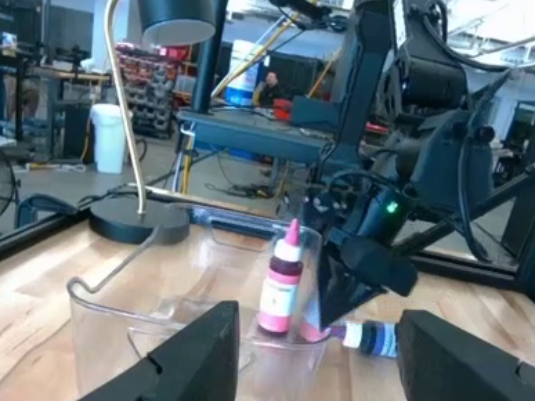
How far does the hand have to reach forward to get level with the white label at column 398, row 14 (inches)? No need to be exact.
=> Looks like 15 in.
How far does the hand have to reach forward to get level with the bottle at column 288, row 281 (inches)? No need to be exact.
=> Looks like 8 in.
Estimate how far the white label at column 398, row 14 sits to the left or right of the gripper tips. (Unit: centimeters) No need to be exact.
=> That's 10 cm to the right.
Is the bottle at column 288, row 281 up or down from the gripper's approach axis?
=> It's down.
